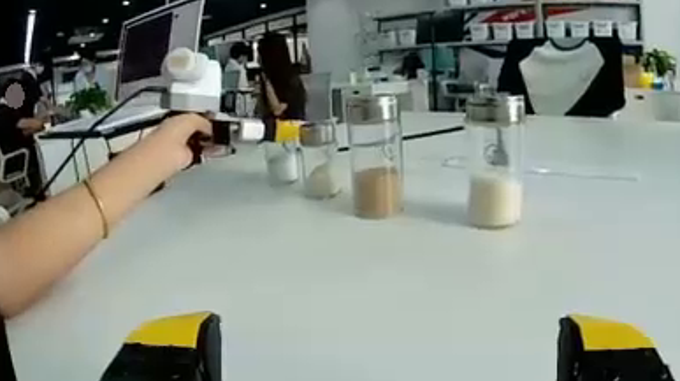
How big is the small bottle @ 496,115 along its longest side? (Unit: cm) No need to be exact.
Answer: My estimate is 12cm.
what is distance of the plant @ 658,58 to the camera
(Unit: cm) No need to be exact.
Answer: It's roughly 234cm from the lens.
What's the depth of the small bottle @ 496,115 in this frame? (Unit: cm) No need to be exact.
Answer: Looks like 31cm.
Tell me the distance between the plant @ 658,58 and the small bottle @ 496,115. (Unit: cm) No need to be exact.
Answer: They're about 299cm apart.
